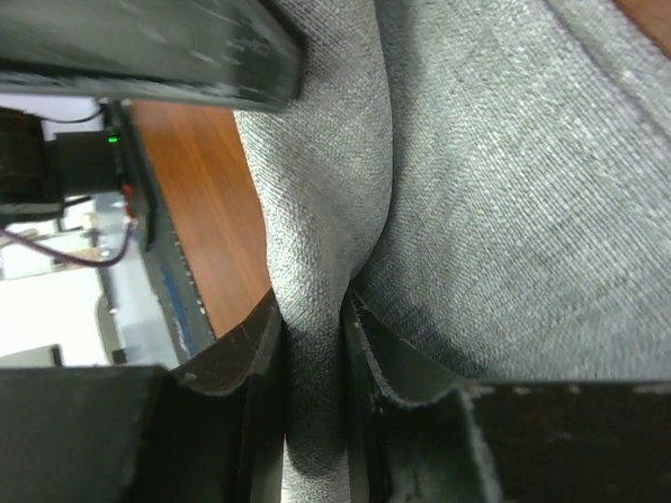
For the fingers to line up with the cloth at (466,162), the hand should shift 3.6 cm right.
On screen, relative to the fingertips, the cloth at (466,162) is higher.
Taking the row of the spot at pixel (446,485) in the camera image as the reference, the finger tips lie above it.
